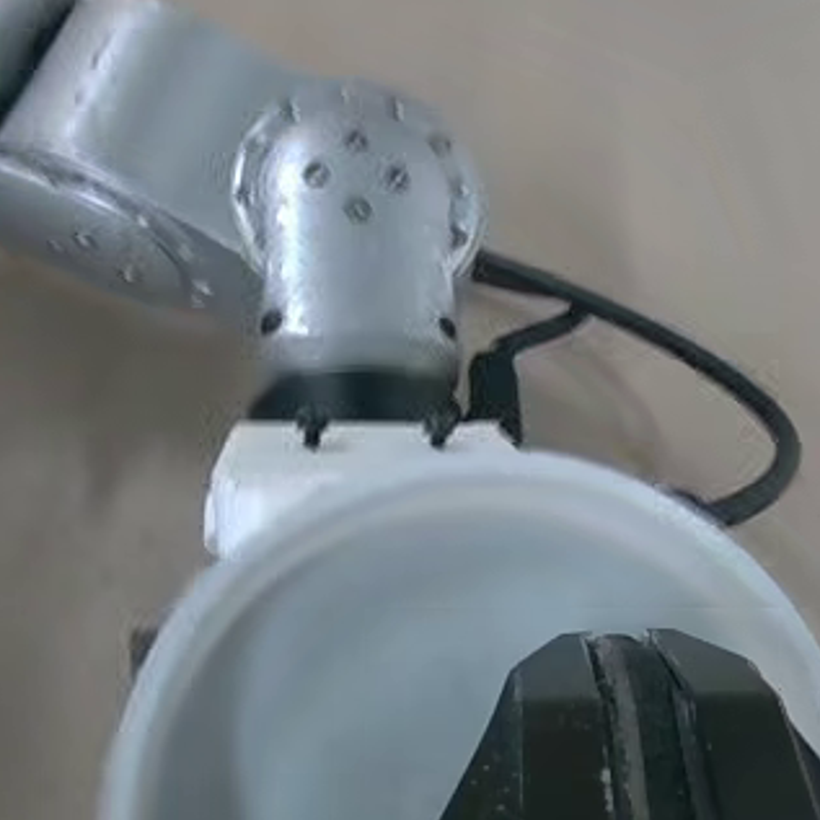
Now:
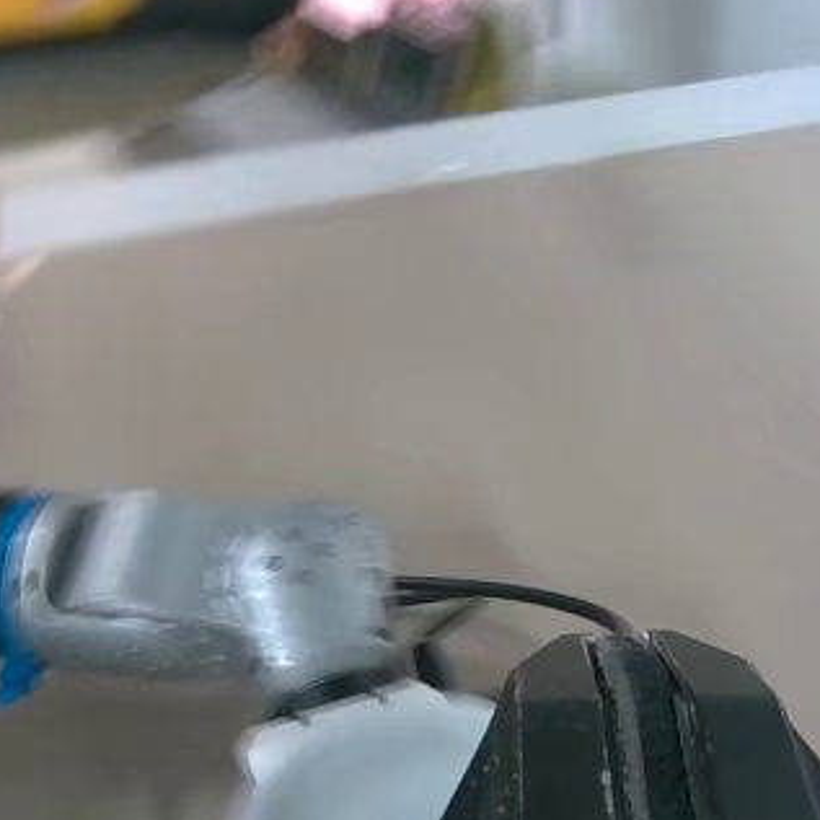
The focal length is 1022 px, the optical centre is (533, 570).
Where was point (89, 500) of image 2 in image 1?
out of view
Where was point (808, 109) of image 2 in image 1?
out of view
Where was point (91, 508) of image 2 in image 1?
[68, 6]
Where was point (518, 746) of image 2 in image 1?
on the gripper
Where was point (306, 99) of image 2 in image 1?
out of view
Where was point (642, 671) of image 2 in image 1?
on the gripper
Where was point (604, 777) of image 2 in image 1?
on the gripper
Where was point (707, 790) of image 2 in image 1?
on the gripper
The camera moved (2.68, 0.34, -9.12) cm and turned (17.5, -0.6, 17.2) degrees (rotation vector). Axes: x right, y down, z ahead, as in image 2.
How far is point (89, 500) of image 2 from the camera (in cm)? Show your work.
Same point in image 1: out of view, so can't triangulate
Estimated depth ~ 31.0 cm
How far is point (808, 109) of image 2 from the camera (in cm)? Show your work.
Same point in image 1: out of view, so can't triangulate
Estimated depth ~ 80.2 cm
